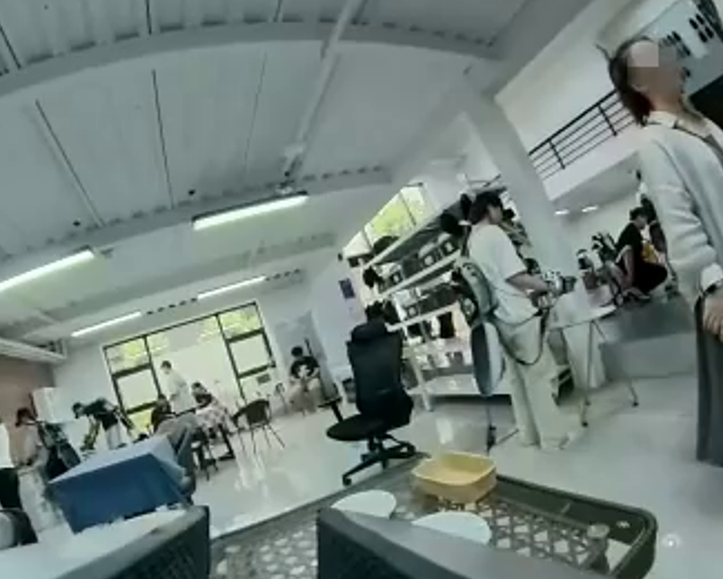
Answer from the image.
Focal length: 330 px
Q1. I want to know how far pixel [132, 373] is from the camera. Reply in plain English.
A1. About 3.8 m from the camera.

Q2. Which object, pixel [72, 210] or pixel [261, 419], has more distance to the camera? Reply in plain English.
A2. Pixel [261, 419] is further.

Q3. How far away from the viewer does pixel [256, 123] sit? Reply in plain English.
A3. Looks like 2.6 m.

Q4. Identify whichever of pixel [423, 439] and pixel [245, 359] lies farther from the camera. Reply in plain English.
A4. Pixel [245, 359] is the farther one.

